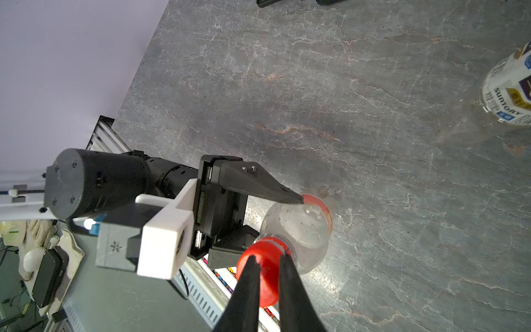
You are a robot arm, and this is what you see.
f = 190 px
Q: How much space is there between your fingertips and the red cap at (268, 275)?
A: ~4 mm
